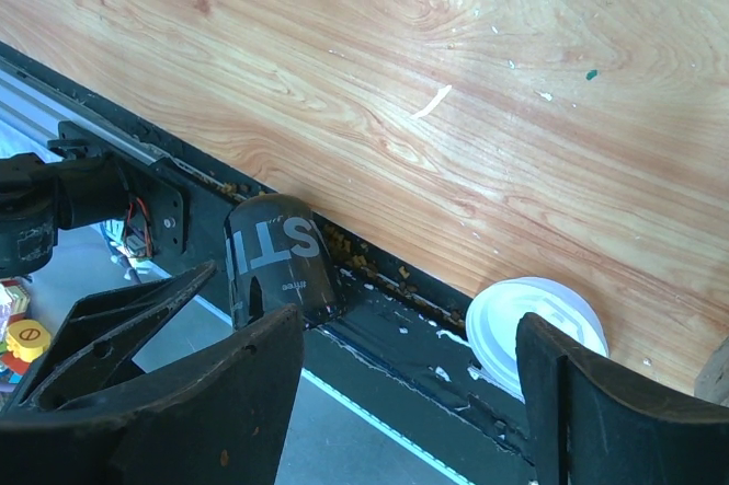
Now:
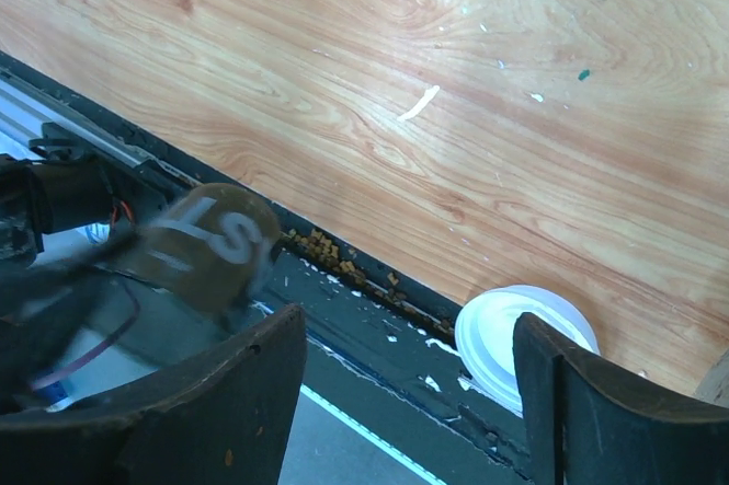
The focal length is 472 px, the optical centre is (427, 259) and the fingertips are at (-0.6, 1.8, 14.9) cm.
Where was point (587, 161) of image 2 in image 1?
[594, 157]
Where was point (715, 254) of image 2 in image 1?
[717, 246]
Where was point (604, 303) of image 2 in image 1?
[610, 294]
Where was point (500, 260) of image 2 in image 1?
[510, 253]
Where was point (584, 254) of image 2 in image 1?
[591, 247]
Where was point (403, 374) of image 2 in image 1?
[414, 365]
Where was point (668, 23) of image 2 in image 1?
[672, 25]
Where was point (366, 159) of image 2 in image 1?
[380, 156]
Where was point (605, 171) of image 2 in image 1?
[612, 167]
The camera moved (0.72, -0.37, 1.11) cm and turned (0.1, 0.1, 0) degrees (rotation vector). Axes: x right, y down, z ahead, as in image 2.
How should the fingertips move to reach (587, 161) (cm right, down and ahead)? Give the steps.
Match in image 1: (594, 157)
Lens distortion: small
With the camera's turn undone = (594, 157) rotated by (-0.1, -0.1, 0) degrees = (593, 158)
Disparity in x = 593 - 587 = 6 px, too small to triangulate
Depth by eye ~ 24.3 cm
Right of the camera = (x - centre x) * depth / focal length = (587 - 427) * 24.3 / 472 = 8.2 cm
Down from the camera = (y - centre y) * depth / focal length = (161 - 259) * 24.3 / 472 = -5.0 cm
From the fingertips = (right, down, depth) - fingertips = (8.2, -5.0, 24.3) - (-0.6, 1.8, 14.9) = (8.8, -6.8, 9.4) cm
Between the fingers? no
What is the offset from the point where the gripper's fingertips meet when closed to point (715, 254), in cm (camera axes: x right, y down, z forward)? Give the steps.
Match in image 1: (717, 246)
Lens distortion: small
With the camera's turn undone = (717, 246) rotated by (-0.1, -0.1, 0) degrees = (716, 247)
Disparity in y = 247 - 254 = -7 px, too small to triangulate
Depth by eye ~ 22.8 cm
Right of the camera ~ 14.1 cm
Down from the camera ~ -0.2 cm
From the fingertips = (right, down, depth) - fingertips = (14.1, -0.2, 22.8) - (-0.6, 1.8, 14.9) = (14.7, -2.0, 7.9) cm
Between the fingers? no
